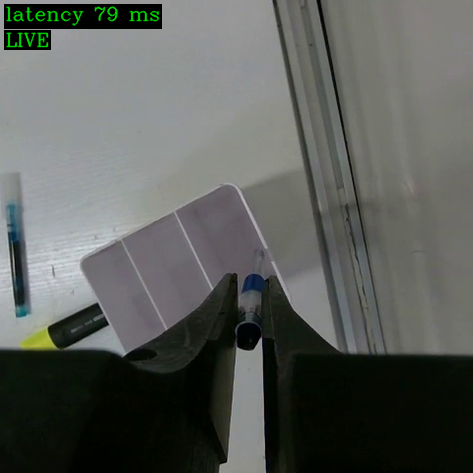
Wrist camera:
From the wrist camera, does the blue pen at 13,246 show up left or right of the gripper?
For alignment with the blue pen at 13,246, the direction of travel is left.

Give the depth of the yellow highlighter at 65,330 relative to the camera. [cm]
The distance between the lens and the yellow highlighter at 65,330 is 37.3 centimeters.

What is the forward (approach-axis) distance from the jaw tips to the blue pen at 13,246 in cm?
Looking down the gripper's axis, the fingertips are behind the blue pen at 13,246 by 15.0 centimeters.

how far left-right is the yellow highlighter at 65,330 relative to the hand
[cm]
Compared with the fingertips, the yellow highlighter at 65,330 sits off to the side by 18.9 centimeters to the left.

